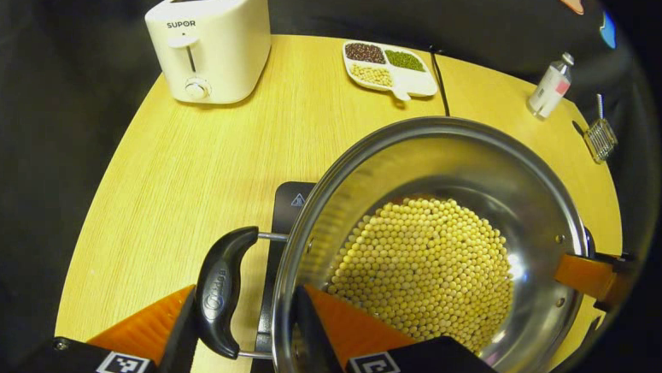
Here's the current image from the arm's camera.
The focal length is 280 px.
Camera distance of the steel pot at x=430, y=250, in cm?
About 21.2cm from the camera.

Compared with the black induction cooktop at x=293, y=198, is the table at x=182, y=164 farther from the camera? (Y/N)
Y

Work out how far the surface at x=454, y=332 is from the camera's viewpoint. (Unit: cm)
The depth is 17.7cm.

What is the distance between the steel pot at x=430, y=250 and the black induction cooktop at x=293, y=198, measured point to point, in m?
The distance is about 0.125m.

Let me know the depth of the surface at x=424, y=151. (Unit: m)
I'd say 0.198m.

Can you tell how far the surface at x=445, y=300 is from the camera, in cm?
It's 19.1cm away.

